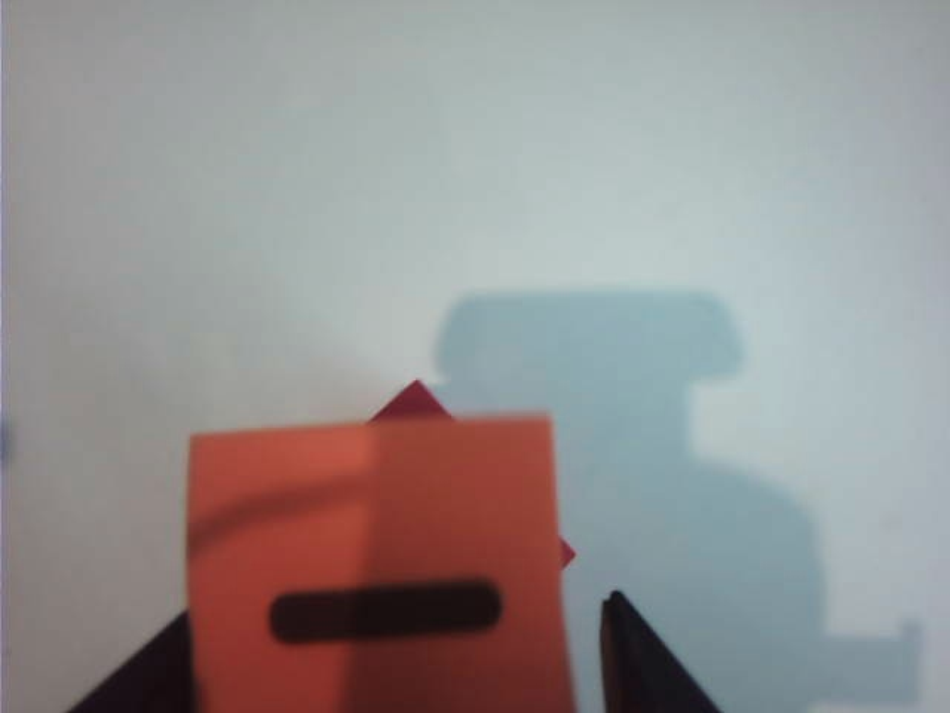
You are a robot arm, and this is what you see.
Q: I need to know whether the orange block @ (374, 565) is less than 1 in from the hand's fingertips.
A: yep
